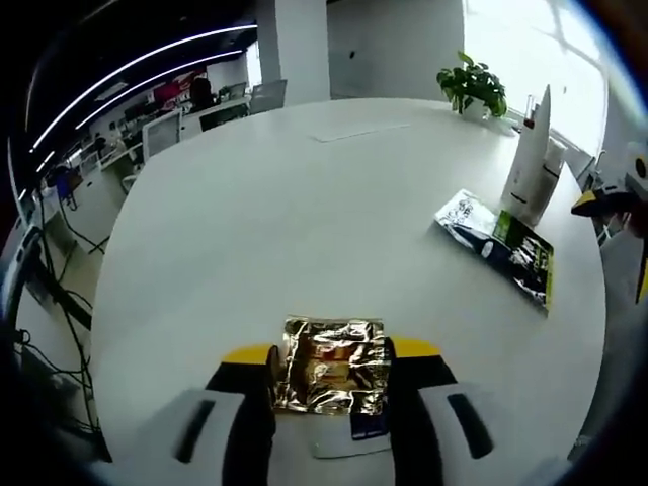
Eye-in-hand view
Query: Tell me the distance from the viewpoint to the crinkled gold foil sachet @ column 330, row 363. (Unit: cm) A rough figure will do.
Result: 11
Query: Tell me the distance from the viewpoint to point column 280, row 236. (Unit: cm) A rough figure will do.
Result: 20
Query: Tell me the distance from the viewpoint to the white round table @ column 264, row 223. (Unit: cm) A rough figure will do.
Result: 21
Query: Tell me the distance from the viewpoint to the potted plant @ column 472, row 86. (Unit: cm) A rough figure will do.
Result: 58
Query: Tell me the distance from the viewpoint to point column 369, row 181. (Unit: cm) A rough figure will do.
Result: 26
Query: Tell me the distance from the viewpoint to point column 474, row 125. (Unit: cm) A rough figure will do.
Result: 64
